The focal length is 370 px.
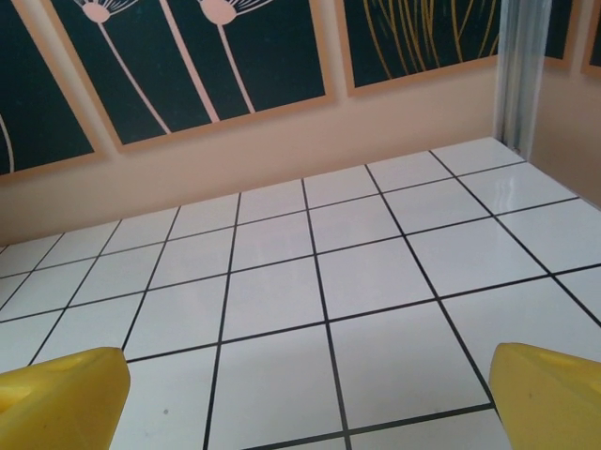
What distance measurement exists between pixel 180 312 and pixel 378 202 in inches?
10.64

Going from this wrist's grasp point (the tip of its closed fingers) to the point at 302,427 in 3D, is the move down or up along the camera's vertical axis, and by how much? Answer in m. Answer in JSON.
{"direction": "down", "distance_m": 0.104}

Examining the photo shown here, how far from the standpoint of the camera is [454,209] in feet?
1.406

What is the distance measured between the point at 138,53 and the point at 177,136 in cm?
11.7

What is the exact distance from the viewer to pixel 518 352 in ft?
0.269

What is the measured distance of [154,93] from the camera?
1.677 ft

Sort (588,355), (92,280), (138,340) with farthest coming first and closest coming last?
(92,280), (138,340), (588,355)

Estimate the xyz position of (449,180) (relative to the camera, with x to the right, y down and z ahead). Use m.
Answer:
(0.195, -0.063, 0.483)

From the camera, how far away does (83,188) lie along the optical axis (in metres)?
0.574

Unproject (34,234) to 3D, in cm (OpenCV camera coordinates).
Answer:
(-44.0, 1.0, 60.7)

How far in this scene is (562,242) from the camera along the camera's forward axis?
34.9 centimetres

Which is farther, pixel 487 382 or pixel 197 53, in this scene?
pixel 197 53

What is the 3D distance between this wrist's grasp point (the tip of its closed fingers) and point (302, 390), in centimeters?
20.7

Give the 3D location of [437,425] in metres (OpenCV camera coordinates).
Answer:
(0.089, 0.128, 0.239)

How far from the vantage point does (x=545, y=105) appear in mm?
506

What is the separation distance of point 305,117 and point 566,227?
35.5 cm

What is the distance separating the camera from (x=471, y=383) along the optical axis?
0.256 meters

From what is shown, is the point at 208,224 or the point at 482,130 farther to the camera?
the point at 482,130

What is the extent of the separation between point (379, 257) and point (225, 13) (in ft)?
1.187

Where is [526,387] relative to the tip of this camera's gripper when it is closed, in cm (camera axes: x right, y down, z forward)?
(4.6, 0.0, -1.4)

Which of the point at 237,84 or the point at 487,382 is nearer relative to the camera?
the point at 487,382

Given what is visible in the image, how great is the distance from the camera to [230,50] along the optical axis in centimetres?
49.1

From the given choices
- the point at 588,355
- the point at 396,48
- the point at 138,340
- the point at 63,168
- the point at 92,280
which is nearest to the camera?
the point at 588,355

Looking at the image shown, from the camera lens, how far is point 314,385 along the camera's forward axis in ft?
0.923

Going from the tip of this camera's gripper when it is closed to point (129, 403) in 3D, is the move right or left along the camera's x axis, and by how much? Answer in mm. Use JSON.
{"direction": "left", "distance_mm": 143}

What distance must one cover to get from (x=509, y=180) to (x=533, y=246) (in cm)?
13.2

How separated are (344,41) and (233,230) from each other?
0.295 metres
